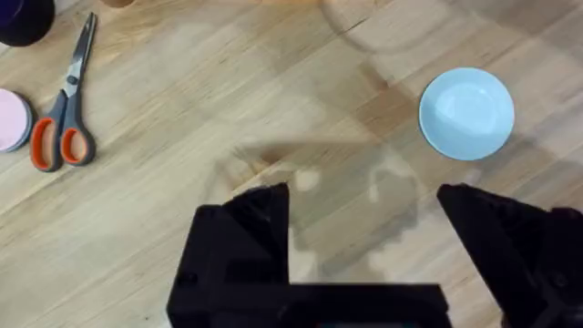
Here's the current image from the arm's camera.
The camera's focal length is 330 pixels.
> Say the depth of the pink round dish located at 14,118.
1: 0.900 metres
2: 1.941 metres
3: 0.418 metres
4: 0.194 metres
3
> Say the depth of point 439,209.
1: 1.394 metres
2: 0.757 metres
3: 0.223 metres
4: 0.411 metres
4
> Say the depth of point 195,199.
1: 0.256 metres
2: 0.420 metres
2
